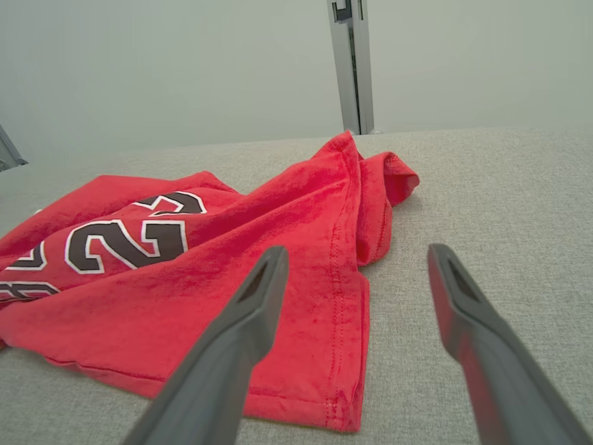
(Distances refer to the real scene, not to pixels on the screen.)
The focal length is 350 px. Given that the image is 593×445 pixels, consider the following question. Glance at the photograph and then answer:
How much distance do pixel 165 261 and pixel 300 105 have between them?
0.655 metres

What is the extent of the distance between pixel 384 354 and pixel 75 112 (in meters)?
1.071

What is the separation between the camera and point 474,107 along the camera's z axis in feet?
2.417

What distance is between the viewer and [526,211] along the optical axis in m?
0.274

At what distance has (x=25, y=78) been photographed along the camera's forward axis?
971 mm

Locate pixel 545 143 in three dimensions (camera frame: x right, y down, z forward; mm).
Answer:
(287, -92, 375)

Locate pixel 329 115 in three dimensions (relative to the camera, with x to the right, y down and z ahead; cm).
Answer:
(8.0, -25.1, 83.6)

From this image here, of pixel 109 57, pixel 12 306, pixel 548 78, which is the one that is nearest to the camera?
pixel 12 306

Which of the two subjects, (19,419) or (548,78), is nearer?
(19,419)

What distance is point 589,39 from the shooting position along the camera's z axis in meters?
0.609

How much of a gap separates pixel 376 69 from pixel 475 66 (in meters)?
0.206

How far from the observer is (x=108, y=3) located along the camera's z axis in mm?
815

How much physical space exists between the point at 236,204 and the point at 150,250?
67mm

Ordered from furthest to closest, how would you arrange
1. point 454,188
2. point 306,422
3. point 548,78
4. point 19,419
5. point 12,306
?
point 548,78, point 454,188, point 12,306, point 19,419, point 306,422

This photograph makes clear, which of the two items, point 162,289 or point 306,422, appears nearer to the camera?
point 306,422

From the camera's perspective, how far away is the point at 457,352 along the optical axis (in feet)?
0.261

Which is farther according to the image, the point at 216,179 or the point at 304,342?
the point at 216,179

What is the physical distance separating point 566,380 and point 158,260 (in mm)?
267

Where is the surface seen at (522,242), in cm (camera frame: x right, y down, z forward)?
(17.0, 1.5, 24.6)

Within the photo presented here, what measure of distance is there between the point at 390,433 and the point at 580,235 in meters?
0.205

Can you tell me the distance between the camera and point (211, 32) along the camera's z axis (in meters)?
0.798

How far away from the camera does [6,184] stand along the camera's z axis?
55.8 centimetres

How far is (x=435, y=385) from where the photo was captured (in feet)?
0.607
